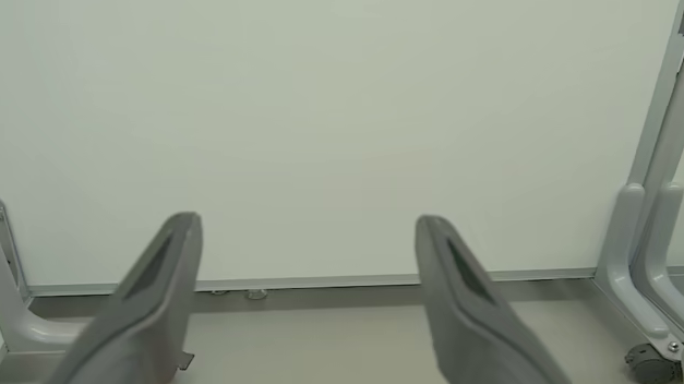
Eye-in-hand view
Which is closest to the camera between the point at (x=266, y=298) and the point at (x=141, y=162)? Tell me briefly.
Answer: the point at (x=141, y=162)
In this image, is the point at (x=142, y=79) over 30 cm away from the camera?
Answer: yes
How far is the point at (x=589, y=222) from me, looking through this camera? Tell me briefly.
Answer: 89.3 cm, roughly.
If I'm looking through this camera, how far away is the point at (x=55, y=112)? Tell me briefly.
Answer: Estimated at 68.7 cm.
how far between the point at (x=141, y=162) and the point at (x=142, y=79)
Tell me briefly.
Answer: Roughly 12.0 cm in a straight line.
From where this photo was taken, how far away is the point at (x=669, y=225)? Answer in a sentence.
Answer: It's roughly 89.8 cm from the lens.
Compute the depth of the point at (x=507, y=166) in camera coordinates. Tell me briefly.
Answer: Looks like 82.7 cm.
